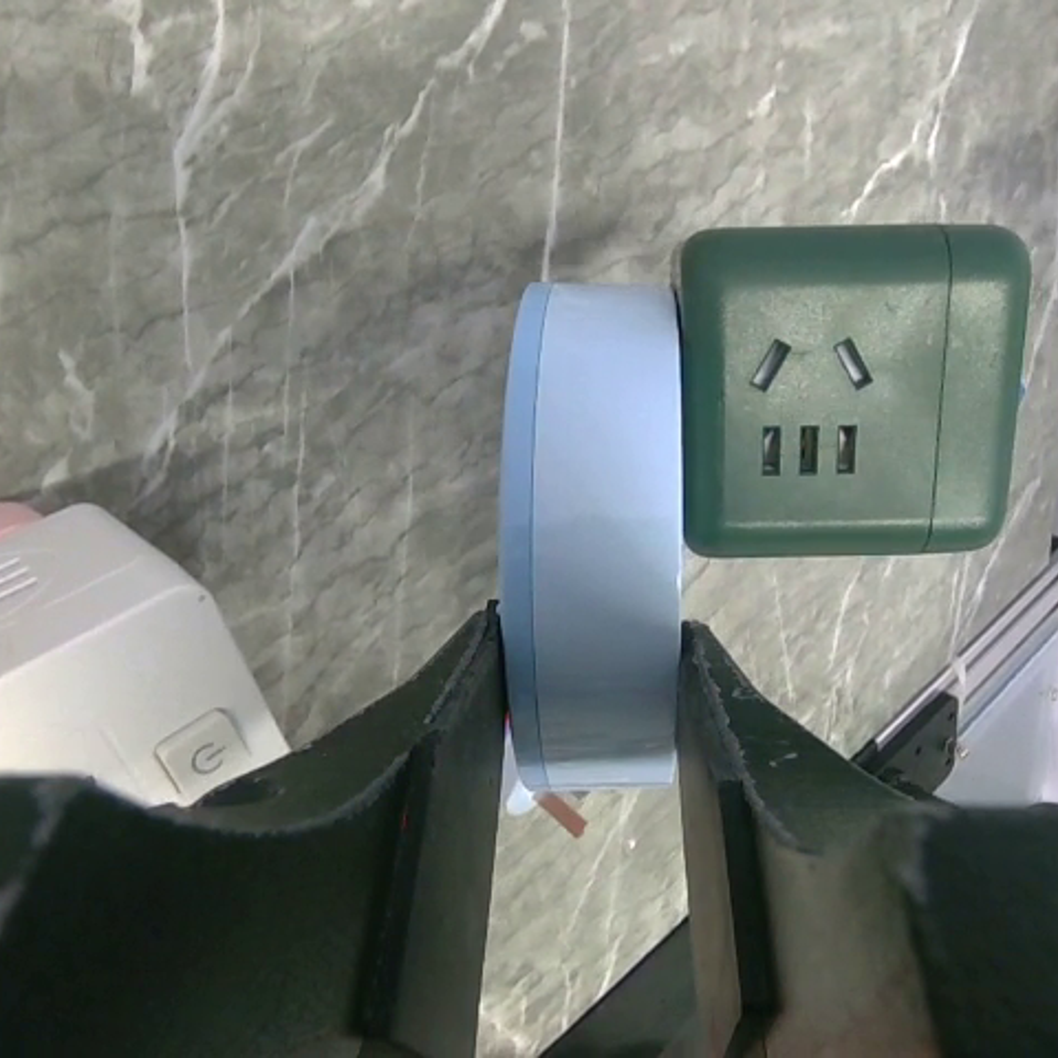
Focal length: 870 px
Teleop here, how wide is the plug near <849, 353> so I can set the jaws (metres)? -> 0.055 metres
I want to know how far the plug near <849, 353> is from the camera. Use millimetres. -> 138 millimetres
